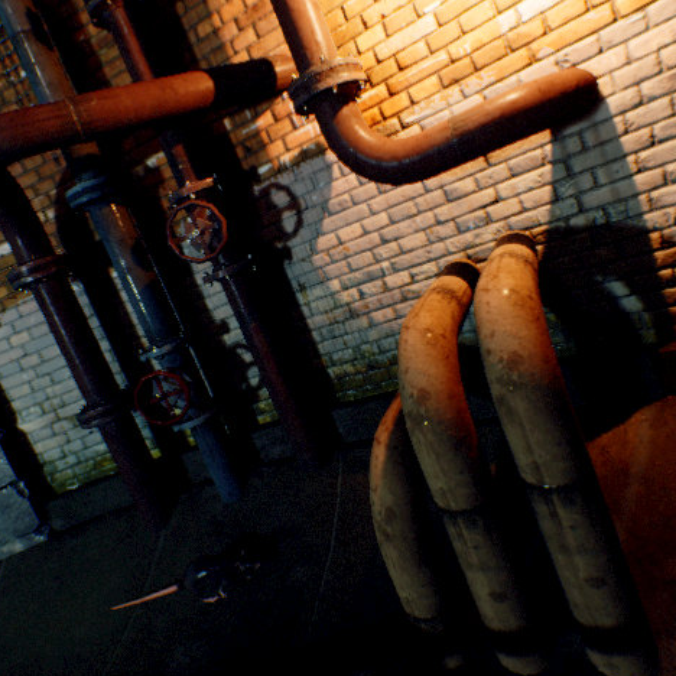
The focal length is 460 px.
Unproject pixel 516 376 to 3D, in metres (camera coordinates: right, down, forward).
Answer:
(0.53, 0.11, 1.39)

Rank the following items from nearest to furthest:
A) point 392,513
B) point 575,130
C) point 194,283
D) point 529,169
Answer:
point 392,513
point 575,130
point 529,169
point 194,283

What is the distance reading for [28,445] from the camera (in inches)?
145

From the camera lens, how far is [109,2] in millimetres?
2323

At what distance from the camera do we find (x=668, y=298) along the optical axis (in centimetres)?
215

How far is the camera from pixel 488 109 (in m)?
1.86

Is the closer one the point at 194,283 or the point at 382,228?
the point at 382,228

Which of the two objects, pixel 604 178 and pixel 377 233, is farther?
pixel 377 233

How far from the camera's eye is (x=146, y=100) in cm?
220

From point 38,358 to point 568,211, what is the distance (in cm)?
371

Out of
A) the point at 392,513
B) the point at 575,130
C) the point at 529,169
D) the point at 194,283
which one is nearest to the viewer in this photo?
the point at 392,513

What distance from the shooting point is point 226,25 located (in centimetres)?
256

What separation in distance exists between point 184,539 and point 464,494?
2295 millimetres

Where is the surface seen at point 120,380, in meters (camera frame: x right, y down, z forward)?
(-1.62, 0.30, 3.52)

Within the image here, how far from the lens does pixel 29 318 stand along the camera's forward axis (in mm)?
3446

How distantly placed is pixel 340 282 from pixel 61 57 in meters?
2.39

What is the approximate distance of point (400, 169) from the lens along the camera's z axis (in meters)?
2.09

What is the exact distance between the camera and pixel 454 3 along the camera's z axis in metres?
2.07

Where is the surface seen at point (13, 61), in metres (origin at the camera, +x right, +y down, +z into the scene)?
(-2.20, -1.88, 2.96)

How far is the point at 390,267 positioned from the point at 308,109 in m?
1.03

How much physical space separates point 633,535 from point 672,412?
1.94 feet

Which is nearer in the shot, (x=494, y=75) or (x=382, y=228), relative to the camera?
(x=494, y=75)

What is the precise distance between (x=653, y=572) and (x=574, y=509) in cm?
69
